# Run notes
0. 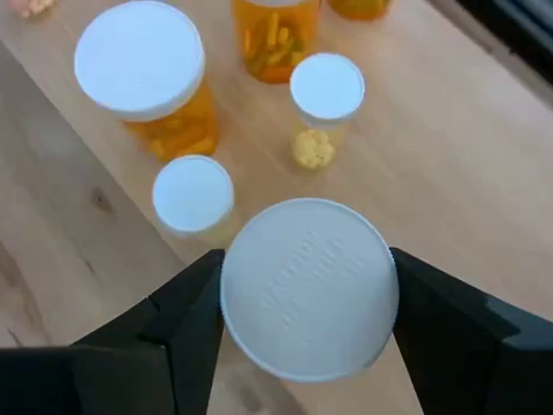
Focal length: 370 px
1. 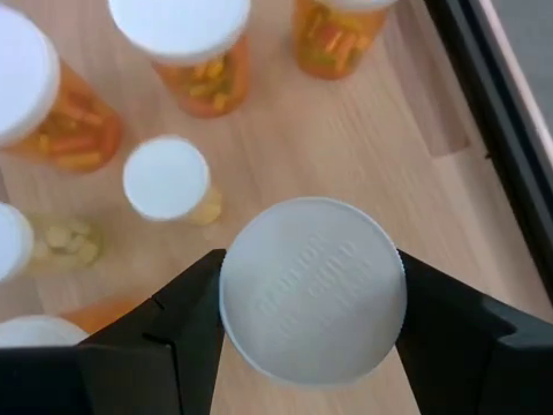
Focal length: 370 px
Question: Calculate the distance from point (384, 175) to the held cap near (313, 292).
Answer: around 10.9 centimeters

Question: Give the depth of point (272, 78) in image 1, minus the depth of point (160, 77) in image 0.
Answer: 5.9 centimeters

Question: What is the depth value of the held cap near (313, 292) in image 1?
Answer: around 8.7 centimeters

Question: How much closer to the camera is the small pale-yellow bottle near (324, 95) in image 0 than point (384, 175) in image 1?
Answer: 5.0 centimeters

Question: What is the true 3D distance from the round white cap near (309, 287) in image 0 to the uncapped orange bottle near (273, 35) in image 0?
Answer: around 12.4 centimeters

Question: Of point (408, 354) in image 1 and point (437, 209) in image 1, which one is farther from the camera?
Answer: point (437, 209) in image 1

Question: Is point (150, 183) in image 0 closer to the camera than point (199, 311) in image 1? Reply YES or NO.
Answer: NO

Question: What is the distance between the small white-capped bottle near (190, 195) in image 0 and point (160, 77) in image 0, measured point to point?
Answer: around 4.2 centimeters

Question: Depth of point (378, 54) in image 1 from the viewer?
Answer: around 18.7 centimeters

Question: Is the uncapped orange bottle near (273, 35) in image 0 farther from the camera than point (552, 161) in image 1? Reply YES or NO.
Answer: NO

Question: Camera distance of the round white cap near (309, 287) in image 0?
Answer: around 9.1 centimeters

